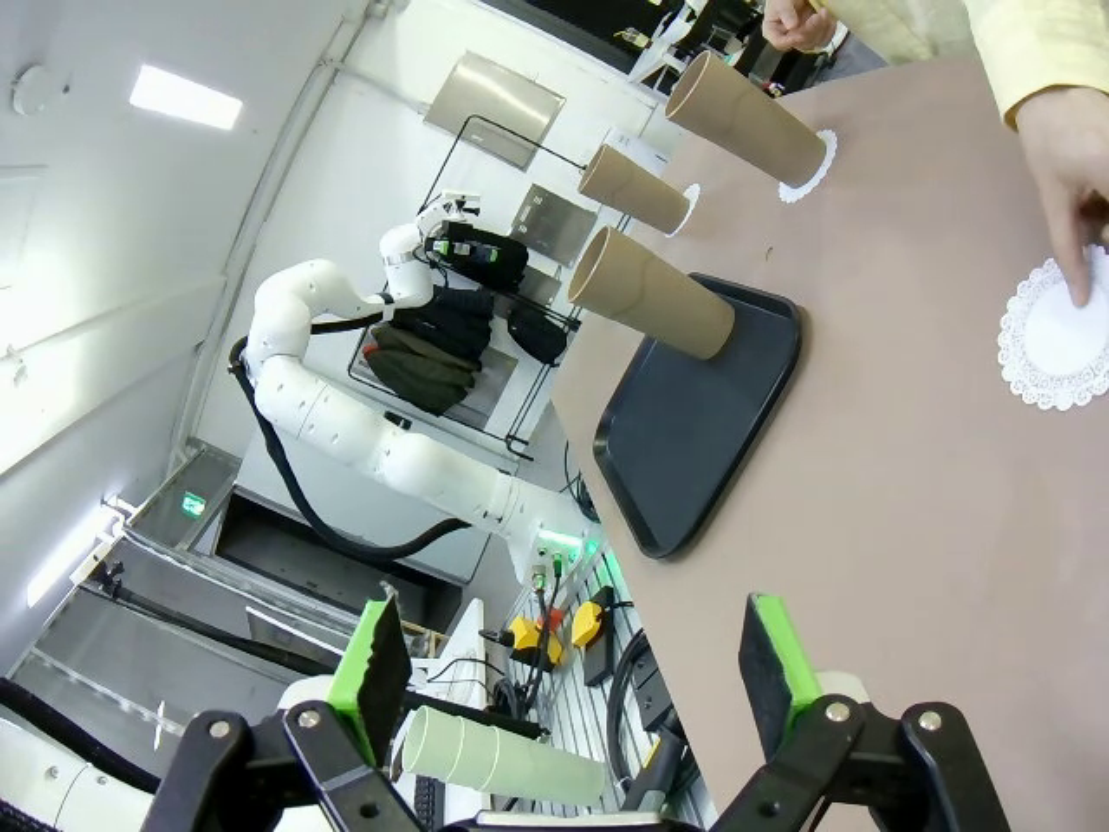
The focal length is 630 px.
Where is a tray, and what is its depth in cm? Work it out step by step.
Pixel: (683, 420)
Endpoints: (626, 518), (758, 290)
Size in pixels = √((758 − 626)² + (518 − 290)²) = 263 px
Real size ≈ 26.7 cm
Depth = focal length × real size ÷ size in pixels = 630 × 26.7 ÷ 263 = 64.0 cm
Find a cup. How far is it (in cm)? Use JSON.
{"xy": [718, 104], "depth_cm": 52.3}
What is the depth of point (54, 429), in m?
2.37
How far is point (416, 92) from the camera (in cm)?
373.6
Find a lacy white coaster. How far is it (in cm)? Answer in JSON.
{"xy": [1052, 356], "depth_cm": 25.6}
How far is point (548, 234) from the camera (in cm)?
420.1
